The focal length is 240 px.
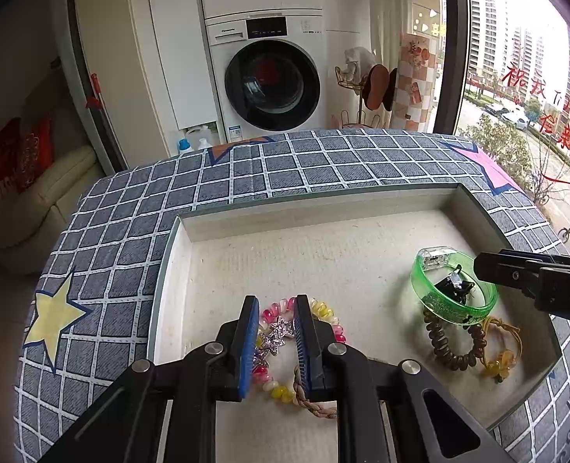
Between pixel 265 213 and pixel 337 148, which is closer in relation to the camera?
pixel 265 213

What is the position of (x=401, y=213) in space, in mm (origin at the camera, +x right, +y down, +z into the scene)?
(118, -19, 223)

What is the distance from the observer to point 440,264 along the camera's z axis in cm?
16.4

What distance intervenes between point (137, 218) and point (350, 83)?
121.7 cm

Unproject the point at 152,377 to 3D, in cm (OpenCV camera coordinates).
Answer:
(-4.0, 4.4, 5.5)

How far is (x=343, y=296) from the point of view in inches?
6.55

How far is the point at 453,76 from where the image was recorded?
0.722 metres

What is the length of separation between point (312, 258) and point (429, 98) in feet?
3.370

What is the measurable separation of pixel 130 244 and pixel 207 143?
112.3cm

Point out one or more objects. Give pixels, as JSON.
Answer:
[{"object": "silver star-shaped chain", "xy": [275, 335]}, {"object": "braided tan cord", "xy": [312, 407]}]

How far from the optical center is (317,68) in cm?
105.6

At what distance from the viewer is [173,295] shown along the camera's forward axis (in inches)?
6.17

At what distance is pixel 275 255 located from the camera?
0.197 m

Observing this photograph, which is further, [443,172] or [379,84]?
[379,84]

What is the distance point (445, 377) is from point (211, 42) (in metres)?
1.363

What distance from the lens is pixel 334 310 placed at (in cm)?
16.0

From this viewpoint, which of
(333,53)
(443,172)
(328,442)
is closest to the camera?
(328,442)

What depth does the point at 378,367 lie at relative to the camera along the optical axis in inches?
2.64
